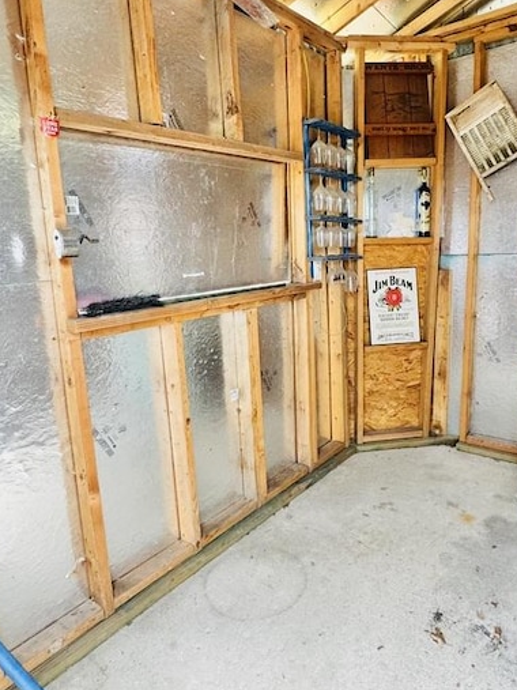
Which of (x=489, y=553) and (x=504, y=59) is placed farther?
(x=504, y=59)

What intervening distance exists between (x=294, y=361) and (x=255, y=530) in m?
0.97

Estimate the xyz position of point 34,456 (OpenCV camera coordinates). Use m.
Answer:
(-0.80, 0.39, 1.85)

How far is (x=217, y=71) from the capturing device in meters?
2.24

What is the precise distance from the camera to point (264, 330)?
2814 millimetres

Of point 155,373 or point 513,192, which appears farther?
point 513,192

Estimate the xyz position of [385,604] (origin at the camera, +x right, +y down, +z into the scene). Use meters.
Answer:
(0.54, 1.06, 2.07)

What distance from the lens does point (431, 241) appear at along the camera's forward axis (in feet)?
10.4

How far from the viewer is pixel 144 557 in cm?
232

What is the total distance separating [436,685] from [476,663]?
0.60 ft

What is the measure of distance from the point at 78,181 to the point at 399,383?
2501mm

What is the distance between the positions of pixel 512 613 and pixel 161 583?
57.8 inches

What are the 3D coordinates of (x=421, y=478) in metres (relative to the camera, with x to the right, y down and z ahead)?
(1.03, 0.82, 3.04)

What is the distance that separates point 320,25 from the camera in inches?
112

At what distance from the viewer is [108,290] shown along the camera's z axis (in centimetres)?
198

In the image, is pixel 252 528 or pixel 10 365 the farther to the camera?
pixel 252 528

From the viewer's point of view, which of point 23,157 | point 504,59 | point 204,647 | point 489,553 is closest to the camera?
point 23,157

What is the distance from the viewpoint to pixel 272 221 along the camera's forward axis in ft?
8.89

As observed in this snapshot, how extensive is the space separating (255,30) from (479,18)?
1.47 meters

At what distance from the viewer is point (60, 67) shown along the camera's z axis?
5.71 ft

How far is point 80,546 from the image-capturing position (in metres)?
2.05

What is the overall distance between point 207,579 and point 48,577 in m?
0.69

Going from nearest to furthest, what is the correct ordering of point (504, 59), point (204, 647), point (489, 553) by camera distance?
point (204, 647)
point (489, 553)
point (504, 59)
